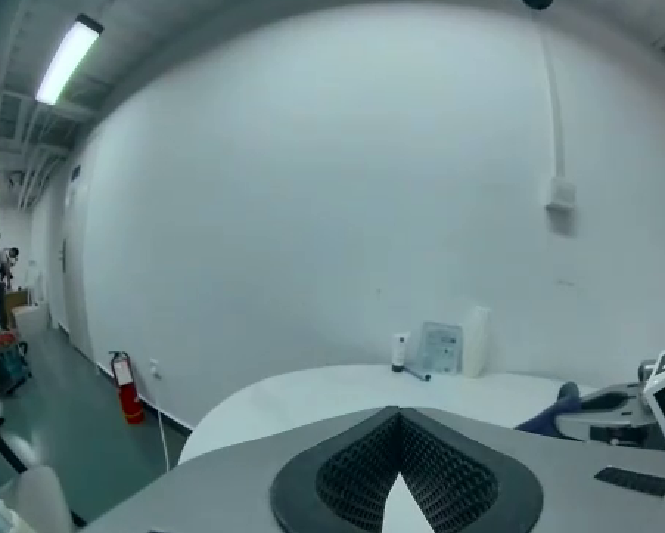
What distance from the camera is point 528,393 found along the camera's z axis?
38.1 cm

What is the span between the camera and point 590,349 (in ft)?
1.272

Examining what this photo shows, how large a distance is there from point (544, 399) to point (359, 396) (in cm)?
50.0

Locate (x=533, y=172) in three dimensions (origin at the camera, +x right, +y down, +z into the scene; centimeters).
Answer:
(58.1, -31.8, 48.6)

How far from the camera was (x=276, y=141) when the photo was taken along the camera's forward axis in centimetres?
78.9

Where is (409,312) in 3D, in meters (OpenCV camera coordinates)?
(0.224, 0.135, 0.622)

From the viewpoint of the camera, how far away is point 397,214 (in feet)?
2.089

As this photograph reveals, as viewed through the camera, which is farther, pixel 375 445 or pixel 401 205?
pixel 401 205

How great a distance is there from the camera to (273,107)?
80.2 cm

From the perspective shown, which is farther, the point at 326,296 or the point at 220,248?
the point at 220,248

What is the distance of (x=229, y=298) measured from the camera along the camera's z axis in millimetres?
857

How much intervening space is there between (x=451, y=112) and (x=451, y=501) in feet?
2.786

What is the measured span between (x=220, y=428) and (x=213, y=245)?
0.704m

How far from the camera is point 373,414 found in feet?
0.292

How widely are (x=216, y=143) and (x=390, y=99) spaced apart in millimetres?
713

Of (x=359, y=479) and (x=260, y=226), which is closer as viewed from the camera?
(x=359, y=479)

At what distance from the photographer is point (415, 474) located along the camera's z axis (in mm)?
68

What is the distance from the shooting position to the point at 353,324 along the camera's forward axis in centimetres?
68.3

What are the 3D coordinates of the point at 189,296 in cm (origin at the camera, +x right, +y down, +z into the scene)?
(-63.1, 11.2, 94.4)

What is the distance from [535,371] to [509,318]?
0.724 feet

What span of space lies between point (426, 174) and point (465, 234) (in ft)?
0.691
